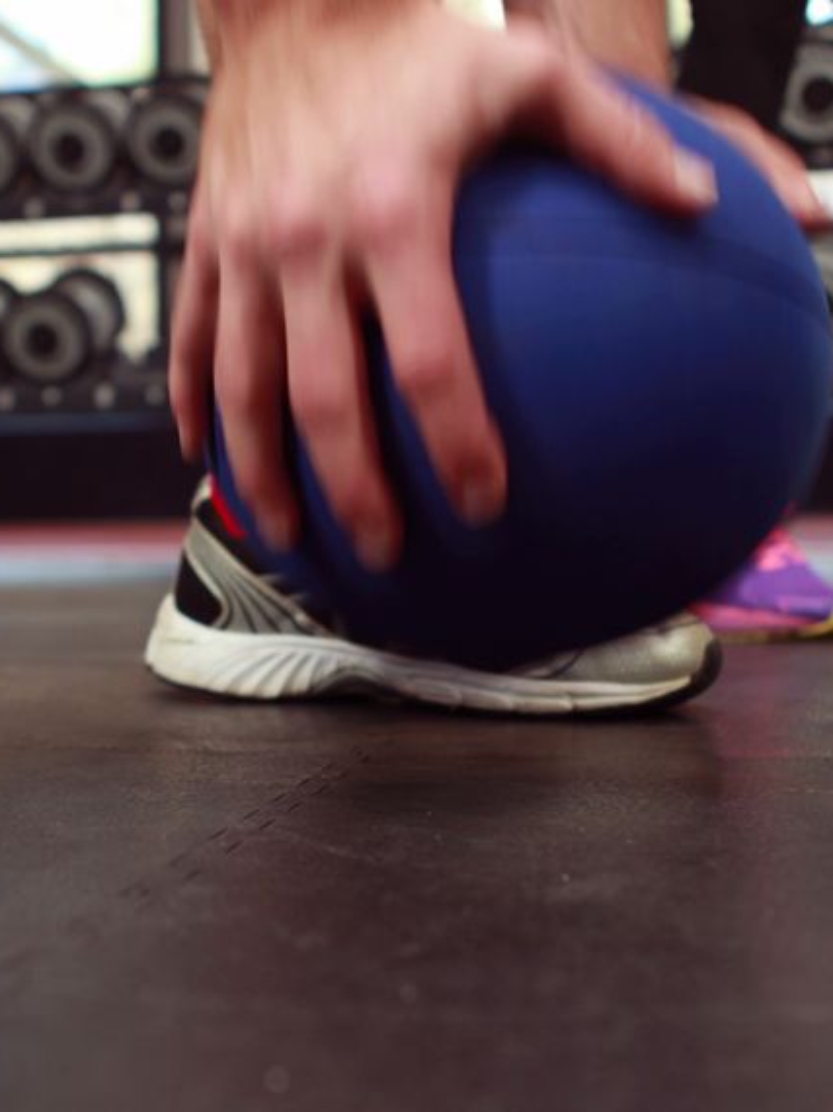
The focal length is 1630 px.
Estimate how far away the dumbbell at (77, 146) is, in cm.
358.0
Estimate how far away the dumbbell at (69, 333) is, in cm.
354.5
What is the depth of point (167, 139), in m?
3.55
